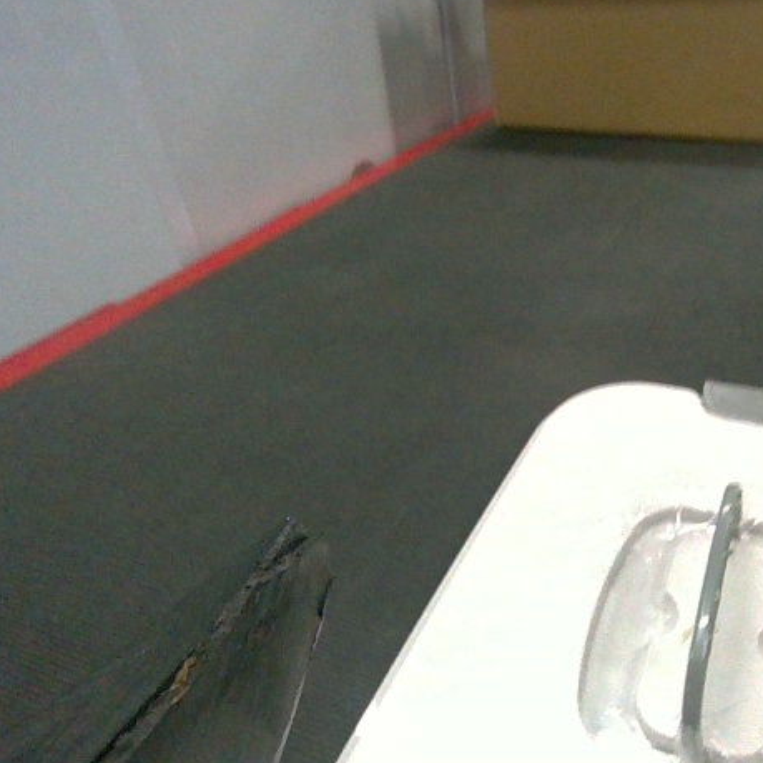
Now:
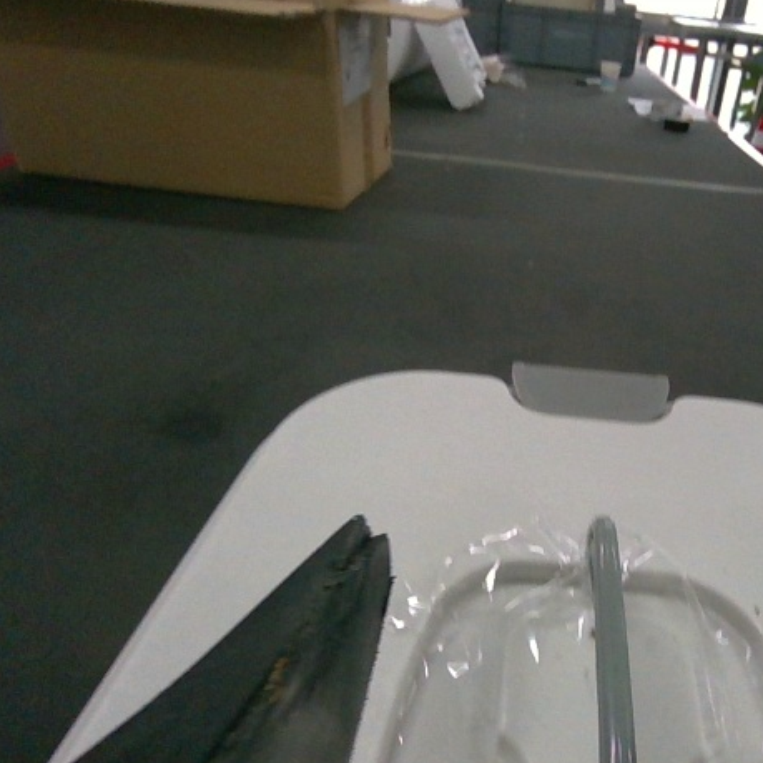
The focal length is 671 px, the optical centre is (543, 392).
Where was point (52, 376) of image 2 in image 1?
[640, 279]
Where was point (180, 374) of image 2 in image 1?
[754, 281]
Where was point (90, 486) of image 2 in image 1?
[749, 369]
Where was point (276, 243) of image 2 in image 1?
[756, 173]
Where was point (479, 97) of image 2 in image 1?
out of view
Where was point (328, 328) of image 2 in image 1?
out of view
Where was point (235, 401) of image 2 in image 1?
out of view
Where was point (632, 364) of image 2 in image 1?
out of view
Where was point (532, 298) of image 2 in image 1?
out of view
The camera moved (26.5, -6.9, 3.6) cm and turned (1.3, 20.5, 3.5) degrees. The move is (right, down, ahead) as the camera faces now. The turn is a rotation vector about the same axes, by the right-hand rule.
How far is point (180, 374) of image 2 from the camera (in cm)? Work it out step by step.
Match in image 1: (754, 281)
Lens distortion: small
Without the rotation = (754, 281) rotated by (-1.3, -20.5, -3.5) degrees = (501, 296)
Disparity in x = 501 − 180 = 321 px
Pixels from centre = 501 − 543 = -42 px
Depth = (focal length × move right − pixels from centre × move ahead) / disparity = (671 × 26.5 − (-42) × 3.6) / 321 = (17781.5 − (-151.2)) / 321 = 17932.7 / 321 = 55.9 cm
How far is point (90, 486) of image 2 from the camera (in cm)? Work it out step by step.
Match in image 1: (749, 369)
Lens distortion: small
Without the rotation = (749, 369) rotated by (-1.3, -20.5, -3.5) degrees = (502, 380)
Disparity in x = 502 − 90 = 412 px
Pixels from centre = 502 − 543 = -41 px
Depth = (focal length × move right − pixels from centre × move ahead) / disparity = (671 × 26.5 − (-41) × 3.6) / 412 = (17781.5 − (-147.6)) / 412 = 17929.1 / 412 = 43.5 cm
